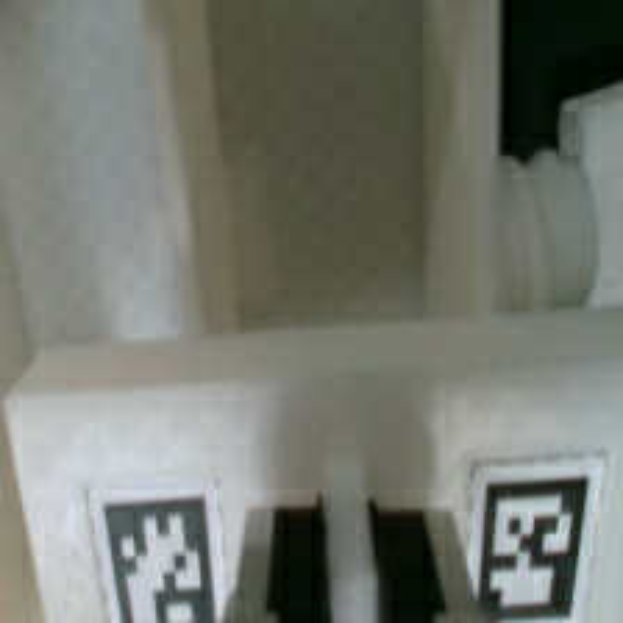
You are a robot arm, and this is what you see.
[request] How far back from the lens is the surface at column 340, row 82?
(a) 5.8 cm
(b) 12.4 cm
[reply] b
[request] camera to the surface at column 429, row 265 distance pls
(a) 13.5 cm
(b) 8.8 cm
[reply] a
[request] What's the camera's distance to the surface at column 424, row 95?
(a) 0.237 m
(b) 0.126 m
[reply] b
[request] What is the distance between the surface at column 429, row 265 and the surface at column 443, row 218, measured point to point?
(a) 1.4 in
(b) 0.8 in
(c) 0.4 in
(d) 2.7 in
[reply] c
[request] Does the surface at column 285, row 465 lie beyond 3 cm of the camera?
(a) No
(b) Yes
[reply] b
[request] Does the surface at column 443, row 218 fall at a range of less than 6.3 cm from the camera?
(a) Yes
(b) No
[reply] b
